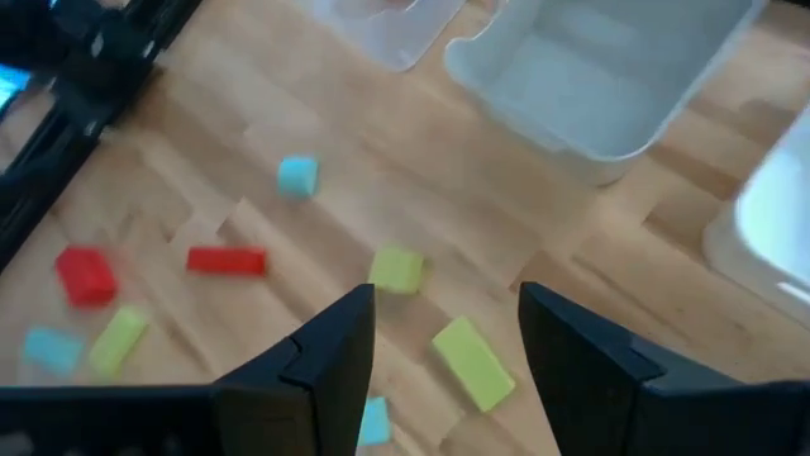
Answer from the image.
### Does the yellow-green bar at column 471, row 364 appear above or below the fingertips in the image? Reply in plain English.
In the image, the yellow-green bar at column 471, row 364 is below the fingertips.

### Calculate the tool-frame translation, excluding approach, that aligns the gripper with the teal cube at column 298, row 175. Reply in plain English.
In gripper coordinates, pointing the fingers straight at the teal cube at column 298, row 175 calls for a shift of 11.4 centimetres to the left and 2.8 centimetres down.

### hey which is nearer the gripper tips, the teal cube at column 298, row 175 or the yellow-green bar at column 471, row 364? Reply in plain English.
Of the teal cube at column 298, row 175 and the yellow-green bar at column 471, row 364, the one the claw is nearest to is the yellow-green bar.

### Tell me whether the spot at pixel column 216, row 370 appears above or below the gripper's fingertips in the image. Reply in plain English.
The spot at pixel column 216, row 370 appears below the gripper's fingertips in the image.

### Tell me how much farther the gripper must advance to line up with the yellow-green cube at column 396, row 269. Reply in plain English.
The approach-axis offset between the TCP and the yellow-green cube at column 396, row 269 is 17.8 centimetres.

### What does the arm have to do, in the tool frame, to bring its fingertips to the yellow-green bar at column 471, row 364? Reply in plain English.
The fingertips will meet the yellow-green bar at column 471, row 364 after a gripper-frame move of 3.0 centimetres to the right, 13.3 centimetres down and 14.0 centimetres forward.

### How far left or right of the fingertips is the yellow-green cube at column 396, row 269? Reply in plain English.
The lateral move that lines the hand up with the yellow-green cube at column 396, row 269 is 2.3 centimetres to the left.

